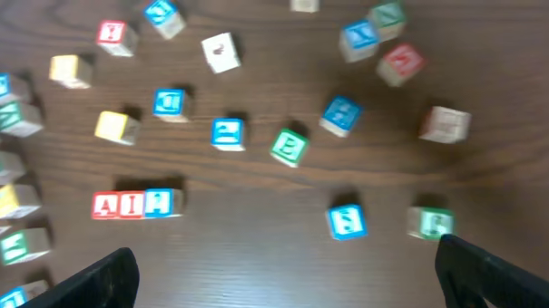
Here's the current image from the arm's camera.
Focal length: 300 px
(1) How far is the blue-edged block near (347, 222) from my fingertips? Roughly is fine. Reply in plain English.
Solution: Distance from the fingertips to the blue-edged block near (347, 222): 0.21 m.
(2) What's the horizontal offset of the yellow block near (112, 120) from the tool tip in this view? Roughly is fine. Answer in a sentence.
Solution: Taken left-right from the claw, the yellow block near (112, 120) is located 0.19 m to the left.
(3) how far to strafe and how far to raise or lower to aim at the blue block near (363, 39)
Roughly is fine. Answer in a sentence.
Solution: To center the blue block near (363, 39) on the tool axis, the gripper moves 0.09 m to the right and 0.06 m up.
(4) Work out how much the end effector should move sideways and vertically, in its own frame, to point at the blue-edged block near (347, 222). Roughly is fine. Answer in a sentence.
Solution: To center the blue-edged block near (347, 222) on the tool axis, the gripper moves 0.07 m to the right and 0.11 m down.
